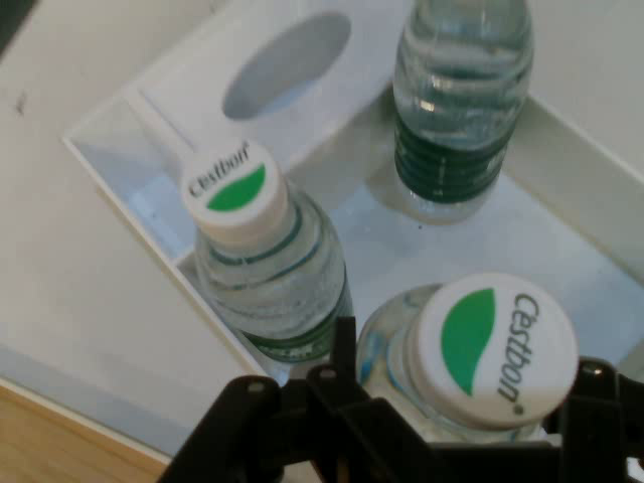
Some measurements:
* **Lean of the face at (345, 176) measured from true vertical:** 1°
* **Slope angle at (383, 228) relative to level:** 1°
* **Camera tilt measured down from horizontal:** 68°
